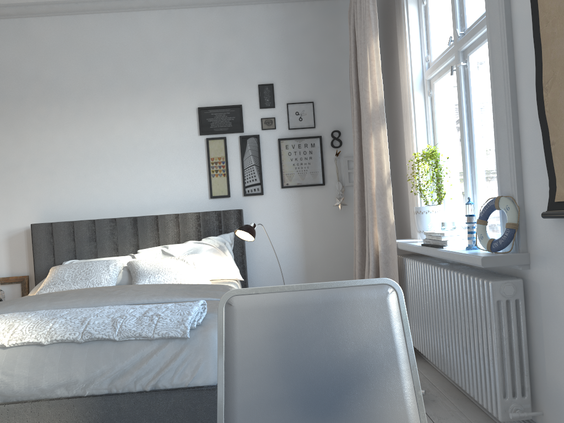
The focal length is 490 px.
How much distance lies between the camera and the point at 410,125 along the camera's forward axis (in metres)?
3.15

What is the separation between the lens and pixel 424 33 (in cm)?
306

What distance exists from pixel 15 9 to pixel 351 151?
2.96 m

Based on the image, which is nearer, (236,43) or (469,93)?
(469,93)

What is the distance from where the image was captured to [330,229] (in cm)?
410

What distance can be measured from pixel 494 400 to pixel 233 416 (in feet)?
4.33

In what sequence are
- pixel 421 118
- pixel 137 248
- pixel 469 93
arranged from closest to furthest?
pixel 469 93
pixel 421 118
pixel 137 248

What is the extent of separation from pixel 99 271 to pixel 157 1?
225cm

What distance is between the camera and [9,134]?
13.2ft

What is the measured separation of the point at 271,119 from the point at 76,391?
2757mm

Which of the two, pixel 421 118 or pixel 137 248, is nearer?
pixel 421 118

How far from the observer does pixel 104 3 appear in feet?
13.0

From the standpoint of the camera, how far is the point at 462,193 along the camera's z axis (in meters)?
2.75

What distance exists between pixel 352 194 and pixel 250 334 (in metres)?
3.14

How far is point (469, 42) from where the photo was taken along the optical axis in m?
2.42

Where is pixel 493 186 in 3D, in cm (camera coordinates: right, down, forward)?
(103, -17, 238)

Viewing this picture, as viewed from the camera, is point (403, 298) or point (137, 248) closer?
point (403, 298)

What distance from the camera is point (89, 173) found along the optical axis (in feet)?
13.3

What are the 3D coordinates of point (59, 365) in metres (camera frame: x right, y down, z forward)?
(-0.84, 0.55, 1.85)

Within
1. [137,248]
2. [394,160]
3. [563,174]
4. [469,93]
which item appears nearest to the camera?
[563,174]

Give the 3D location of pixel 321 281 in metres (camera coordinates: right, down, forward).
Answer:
(0.33, 0.51, 4.10)

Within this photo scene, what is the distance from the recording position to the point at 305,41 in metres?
4.09

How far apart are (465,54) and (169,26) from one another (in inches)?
100.0
